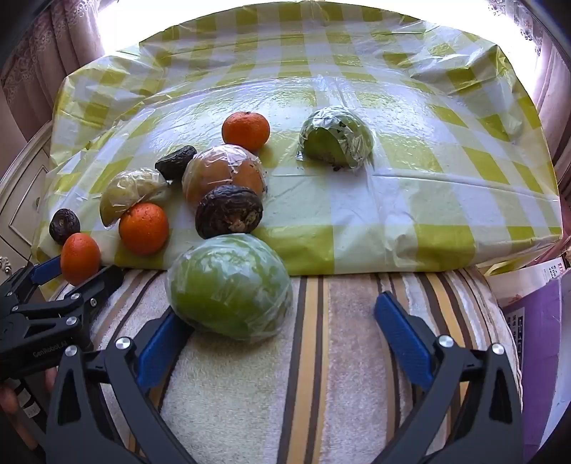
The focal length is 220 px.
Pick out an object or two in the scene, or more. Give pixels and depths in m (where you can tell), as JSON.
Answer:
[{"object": "striped towel", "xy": [339, 357], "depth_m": 0.082}, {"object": "purple box", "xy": [539, 339]}, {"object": "wrapped brownish fruit", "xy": [223, 173], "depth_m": 0.132}, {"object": "wrapped green fruit", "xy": [230, 286], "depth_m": 0.079}, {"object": "dark fruit", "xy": [228, 211], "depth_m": 0.112}]

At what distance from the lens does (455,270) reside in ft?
0.422

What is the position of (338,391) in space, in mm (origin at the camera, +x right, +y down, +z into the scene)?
(22, 63, 70)

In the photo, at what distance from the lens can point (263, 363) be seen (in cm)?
8.3

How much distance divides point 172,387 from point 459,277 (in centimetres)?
19.2

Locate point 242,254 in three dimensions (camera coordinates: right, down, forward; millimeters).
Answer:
(-17, 8, 87)

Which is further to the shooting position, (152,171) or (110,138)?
(110,138)

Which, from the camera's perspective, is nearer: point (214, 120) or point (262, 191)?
point (262, 191)

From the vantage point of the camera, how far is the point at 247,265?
0.085m

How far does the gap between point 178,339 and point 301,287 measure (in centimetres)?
6.9

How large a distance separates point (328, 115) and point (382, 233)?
9.4 centimetres

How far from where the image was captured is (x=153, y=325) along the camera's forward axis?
78 mm

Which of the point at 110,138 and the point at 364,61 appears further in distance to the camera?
the point at 364,61

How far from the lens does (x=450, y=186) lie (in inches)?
5.75

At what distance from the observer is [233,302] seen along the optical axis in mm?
78

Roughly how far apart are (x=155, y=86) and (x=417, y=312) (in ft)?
2.026

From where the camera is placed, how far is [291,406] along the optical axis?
67 mm

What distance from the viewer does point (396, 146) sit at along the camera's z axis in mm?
176
